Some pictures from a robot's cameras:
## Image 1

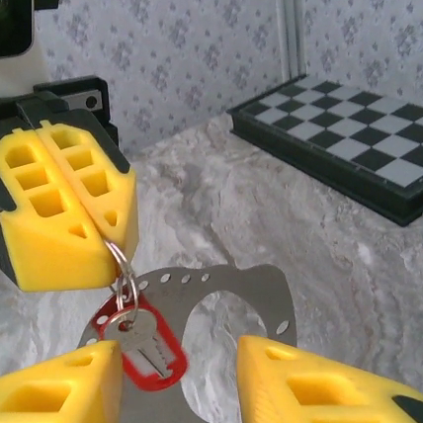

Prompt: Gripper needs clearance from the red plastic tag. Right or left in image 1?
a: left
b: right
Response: b

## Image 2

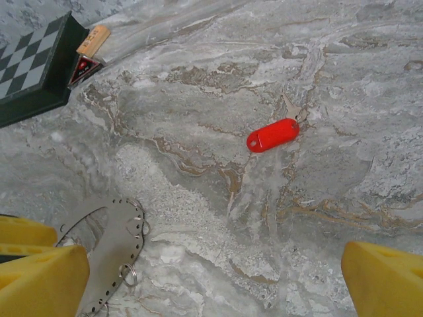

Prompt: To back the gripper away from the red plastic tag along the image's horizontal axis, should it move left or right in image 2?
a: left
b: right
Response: a

